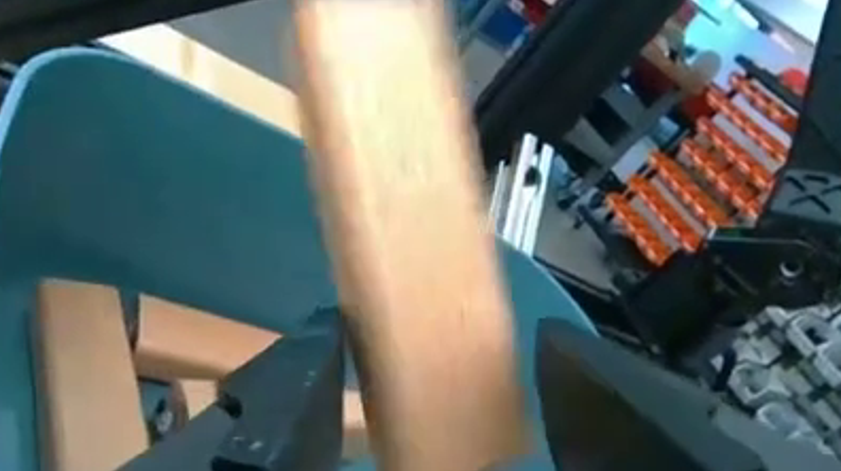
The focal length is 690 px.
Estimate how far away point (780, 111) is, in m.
3.023
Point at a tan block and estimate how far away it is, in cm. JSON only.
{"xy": [402, 257], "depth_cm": 10.3}
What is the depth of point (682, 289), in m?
0.469
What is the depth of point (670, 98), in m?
3.349
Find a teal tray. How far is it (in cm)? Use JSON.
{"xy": [18, 247], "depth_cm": 19.3}
